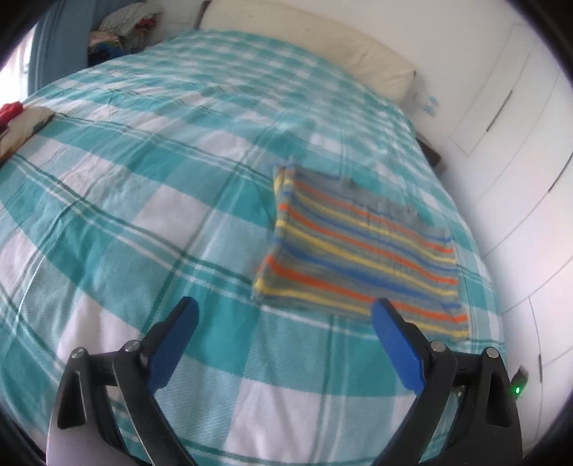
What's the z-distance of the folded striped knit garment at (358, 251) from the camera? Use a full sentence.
The folded striped knit garment at (358, 251) sits 28.1 cm from the camera.
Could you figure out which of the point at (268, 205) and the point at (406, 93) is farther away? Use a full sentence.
Given the point at (268, 205) and the point at (406, 93), the farther one from the lens is the point at (406, 93).
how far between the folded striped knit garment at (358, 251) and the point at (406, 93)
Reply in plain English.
Straight-line distance, the folded striped knit garment at (358, 251) to the point at (406, 93): 158.9 cm.
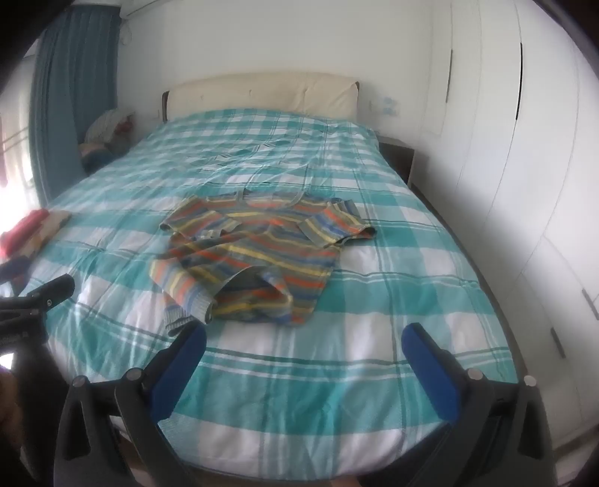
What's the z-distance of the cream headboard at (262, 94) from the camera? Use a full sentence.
The cream headboard at (262, 94) sits 137.5 cm from the camera.
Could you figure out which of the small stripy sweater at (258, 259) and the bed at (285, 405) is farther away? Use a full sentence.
Given the small stripy sweater at (258, 259) and the bed at (285, 405), the farther one from the lens is the small stripy sweater.
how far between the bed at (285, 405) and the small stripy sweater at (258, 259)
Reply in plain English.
Straight-line distance, the bed at (285, 405) to the small stripy sweater at (258, 259): 24.1 cm.
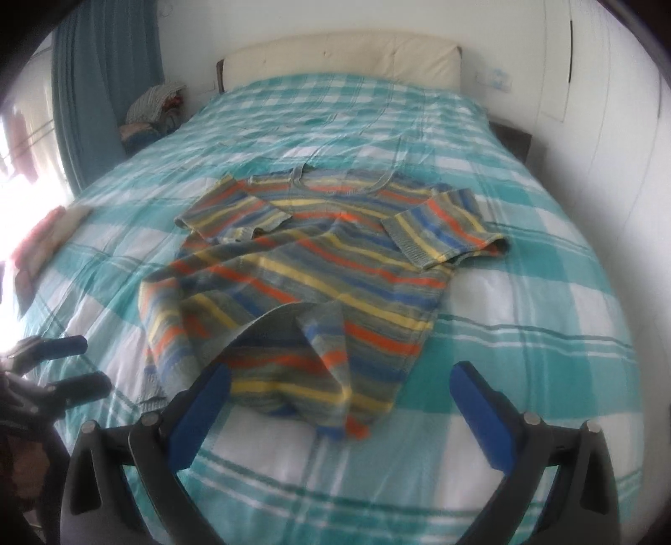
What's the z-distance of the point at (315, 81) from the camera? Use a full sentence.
The point at (315, 81) sits 110.3 cm from the camera.
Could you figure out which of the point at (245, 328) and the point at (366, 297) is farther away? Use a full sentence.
Given the point at (245, 328) and the point at (366, 297), the farther one from the lens is the point at (366, 297).
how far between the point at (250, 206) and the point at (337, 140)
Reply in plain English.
Straight-line distance, the point at (250, 206) to the point at (337, 140): 32.8 cm.
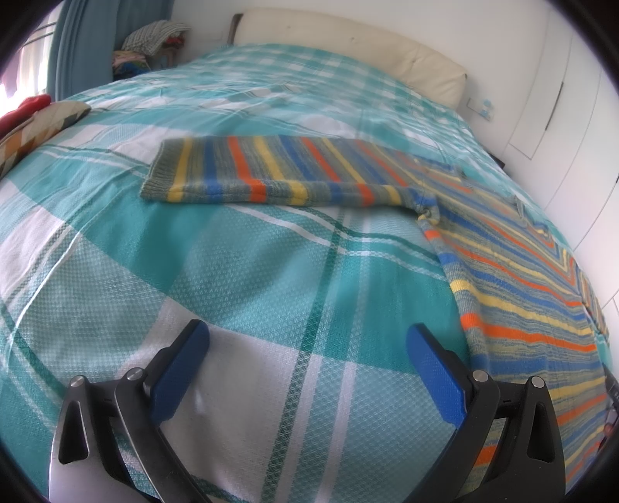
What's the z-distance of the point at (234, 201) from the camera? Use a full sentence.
The point at (234, 201) sits 14.2 cm from the camera.
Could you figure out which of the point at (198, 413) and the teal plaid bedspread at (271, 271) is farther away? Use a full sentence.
Given the point at (198, 413) and the teal plaid bedspread at (271, 271), the farther one from the lens is the teal plaid bedspread at (271, 271).
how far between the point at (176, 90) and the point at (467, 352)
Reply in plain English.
Straight-line distance, the point at (176, 90) to the point at (467, 352): 61.2 cm.
